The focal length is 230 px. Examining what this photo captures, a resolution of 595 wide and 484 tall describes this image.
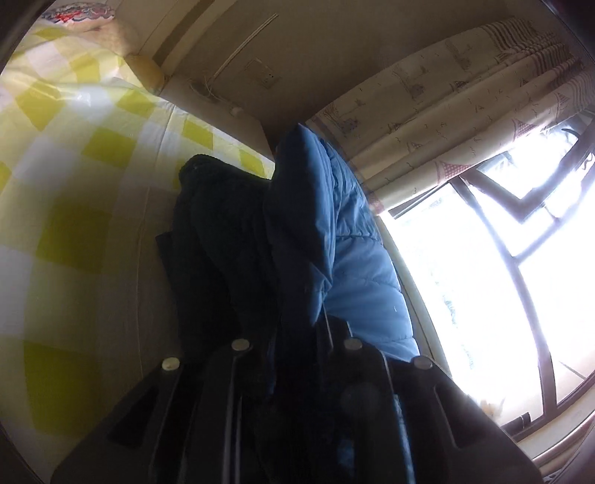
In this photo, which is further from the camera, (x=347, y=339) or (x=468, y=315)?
(x=468, y=315)

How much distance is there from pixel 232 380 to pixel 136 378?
0.365 feet

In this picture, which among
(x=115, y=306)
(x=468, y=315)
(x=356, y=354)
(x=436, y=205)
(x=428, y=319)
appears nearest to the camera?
(x=356, y=354)

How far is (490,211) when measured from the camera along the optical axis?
779 millimetres

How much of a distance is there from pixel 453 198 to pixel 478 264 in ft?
1.20

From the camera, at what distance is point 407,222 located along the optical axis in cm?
111.0

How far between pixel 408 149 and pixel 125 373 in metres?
0.87

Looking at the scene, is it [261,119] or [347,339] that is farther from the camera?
[261,119]

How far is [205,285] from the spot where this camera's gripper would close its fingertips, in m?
0.07

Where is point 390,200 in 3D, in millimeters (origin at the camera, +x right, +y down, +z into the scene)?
(295, -142, 668)

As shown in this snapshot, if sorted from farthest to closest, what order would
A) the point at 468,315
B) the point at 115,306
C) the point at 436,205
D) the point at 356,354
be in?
the point at 436,205 → the point at 468,315 → the point at 115,306 → the point at 356,354

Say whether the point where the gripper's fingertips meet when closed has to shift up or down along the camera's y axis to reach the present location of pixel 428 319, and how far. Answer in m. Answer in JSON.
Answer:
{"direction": "down", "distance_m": 0.186}

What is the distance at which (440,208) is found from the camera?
1003mm

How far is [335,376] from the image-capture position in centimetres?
6.9

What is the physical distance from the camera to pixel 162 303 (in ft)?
0.52

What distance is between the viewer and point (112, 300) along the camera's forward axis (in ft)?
0.41

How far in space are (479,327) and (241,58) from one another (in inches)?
58.35

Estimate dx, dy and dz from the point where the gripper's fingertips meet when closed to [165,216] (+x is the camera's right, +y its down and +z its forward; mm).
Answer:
(-129, -64, 71)

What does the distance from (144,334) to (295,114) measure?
1198mm

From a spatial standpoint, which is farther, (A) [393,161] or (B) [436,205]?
(B) [436,205]

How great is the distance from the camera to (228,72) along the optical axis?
0.77 metres

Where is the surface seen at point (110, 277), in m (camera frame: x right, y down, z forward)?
(-0.142, 0.024, 0.133)

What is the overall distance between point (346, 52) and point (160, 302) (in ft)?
3.97

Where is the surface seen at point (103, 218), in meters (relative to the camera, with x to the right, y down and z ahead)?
(-0.165, -0.024, 0.146)

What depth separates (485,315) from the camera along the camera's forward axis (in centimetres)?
65.6

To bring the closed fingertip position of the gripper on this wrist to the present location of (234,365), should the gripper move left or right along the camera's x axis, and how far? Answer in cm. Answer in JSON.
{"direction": "left", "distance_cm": 2.1}

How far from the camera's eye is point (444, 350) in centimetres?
54.3
